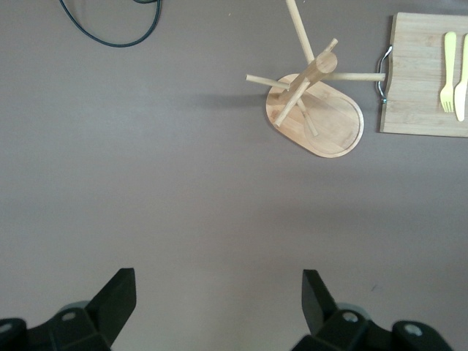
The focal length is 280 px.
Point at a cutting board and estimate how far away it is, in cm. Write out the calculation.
Location: (428, 72)
Opposite edges: (423, 134), (430, 15)
Apparent span = √((430 − 423)² + (134 − 15)²) = 119 px
True span ≈ 23.7 cm
Distance from the camera = focal length × true span / apparent span = 280 × 23.7 / 119 = 55.8 cm
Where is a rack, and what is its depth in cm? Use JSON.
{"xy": [315, 109], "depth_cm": 59.8}
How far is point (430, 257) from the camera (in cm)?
65.1
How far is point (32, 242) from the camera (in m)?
0.64
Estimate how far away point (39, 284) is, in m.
0.66
